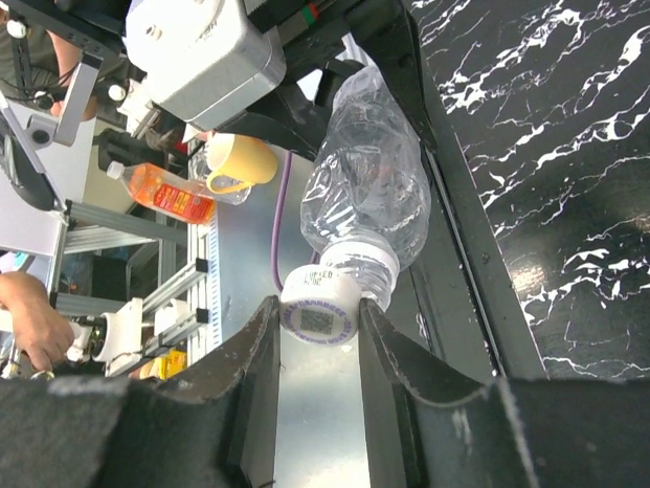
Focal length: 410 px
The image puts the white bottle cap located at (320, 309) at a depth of 14 centimeters.
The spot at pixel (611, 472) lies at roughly 3 centimeters from the camera.
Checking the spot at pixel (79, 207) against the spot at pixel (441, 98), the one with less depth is the spot at pixel (441, 98).
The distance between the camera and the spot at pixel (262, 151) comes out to 71 centimeters.
